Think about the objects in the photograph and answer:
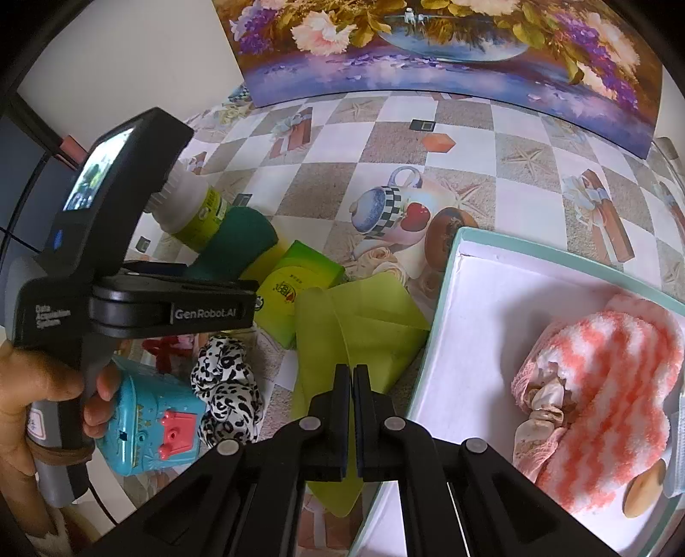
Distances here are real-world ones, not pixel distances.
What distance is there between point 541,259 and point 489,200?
66 mm

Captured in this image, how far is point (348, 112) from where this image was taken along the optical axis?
252mm

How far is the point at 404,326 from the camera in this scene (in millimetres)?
148

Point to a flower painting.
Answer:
[428,56]

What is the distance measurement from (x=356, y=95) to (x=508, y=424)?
37.7 cm

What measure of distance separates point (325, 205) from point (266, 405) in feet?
0.54

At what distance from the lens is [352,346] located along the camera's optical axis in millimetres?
142

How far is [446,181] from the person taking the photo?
0.608 feet

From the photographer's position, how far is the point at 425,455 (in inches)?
2.40

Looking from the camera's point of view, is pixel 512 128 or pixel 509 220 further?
pixel 512 128

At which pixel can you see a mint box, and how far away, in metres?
(454, 300), 0.155 metres

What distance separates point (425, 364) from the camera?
12.5cm

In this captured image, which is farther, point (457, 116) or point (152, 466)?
point (457, 116)

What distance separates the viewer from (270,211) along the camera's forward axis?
0.758 feet

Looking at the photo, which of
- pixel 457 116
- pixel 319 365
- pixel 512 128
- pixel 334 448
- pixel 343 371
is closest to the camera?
pixel 334 448

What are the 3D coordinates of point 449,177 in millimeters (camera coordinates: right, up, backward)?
(84, 102, -186)

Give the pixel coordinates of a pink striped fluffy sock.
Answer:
[608, 386]

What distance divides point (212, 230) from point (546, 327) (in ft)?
0.88

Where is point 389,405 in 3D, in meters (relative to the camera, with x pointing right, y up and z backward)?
(0.016, -0.038, -0.091)

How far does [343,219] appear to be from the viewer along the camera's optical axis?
20.3 cm

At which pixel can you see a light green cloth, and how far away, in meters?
(364, 330), 0.147 meters

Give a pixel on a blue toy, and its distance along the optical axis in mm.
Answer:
(150, 424), 125 mm
